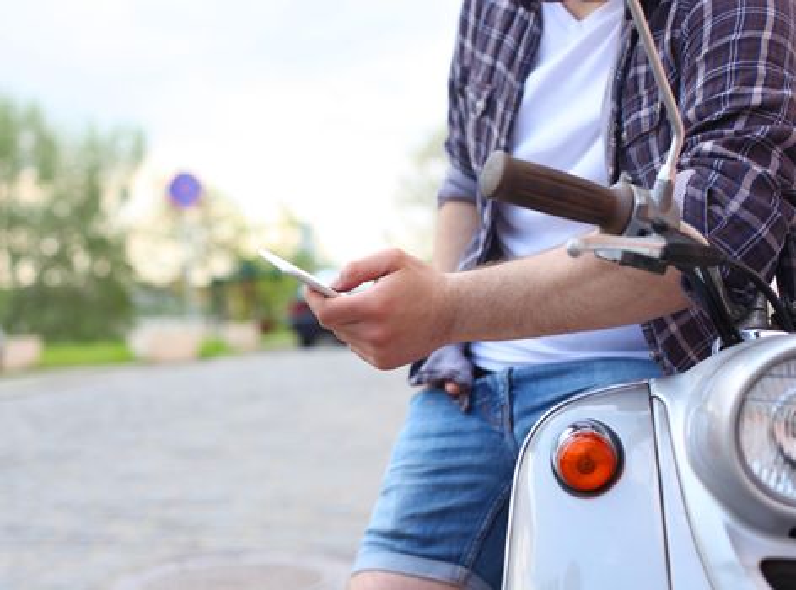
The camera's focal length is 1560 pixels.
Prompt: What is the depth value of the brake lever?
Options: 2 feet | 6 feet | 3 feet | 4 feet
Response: 4 feet

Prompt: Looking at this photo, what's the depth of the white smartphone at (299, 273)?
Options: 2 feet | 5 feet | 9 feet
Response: 5 feet

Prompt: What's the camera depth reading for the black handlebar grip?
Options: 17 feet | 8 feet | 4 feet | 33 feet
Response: 4 feet

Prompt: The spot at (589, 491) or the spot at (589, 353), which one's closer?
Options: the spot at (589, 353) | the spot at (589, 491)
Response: the spot at (589, 491)

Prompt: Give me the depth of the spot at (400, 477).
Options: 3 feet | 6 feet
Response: 6 feet

